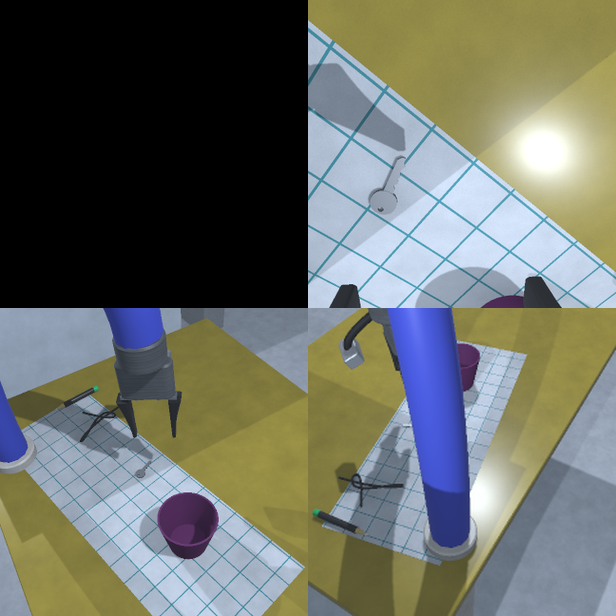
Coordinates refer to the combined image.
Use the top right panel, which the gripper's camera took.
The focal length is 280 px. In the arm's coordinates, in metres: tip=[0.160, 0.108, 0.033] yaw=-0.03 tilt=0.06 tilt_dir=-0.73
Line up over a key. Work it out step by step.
Key: at (387, 193)
Spot straight below the gripper: (430, 185)
Error right in the picture ≈ -0.031 m
Error up in the picture ≈ -0.003 m
Picture right, in the arm's axes = (cos(yaw), sin(yaw)) = (cos(-0.03), sin(-0.03)) = (1.000, -0.030)
Picture up, in the arm's axes = (-sin(yaw), cos(yaw)) = (0.030, 1.000)
Move = error right × picture right + error up × picture up = -0.031 × (1.000, -0.030) + (-0.003) × (0.030, 1.000) = (-0.031, -0.002) m
Target = tip + move = (0.160, 0.108) + (-0.031, -0.002) = (0.129, 0.106) m
Length of the move = √((-0.031)² + (-0.002)²) = 0.031 m
Lined up already (within 0.02 m)? 0.031 ≥ 0.02, so no
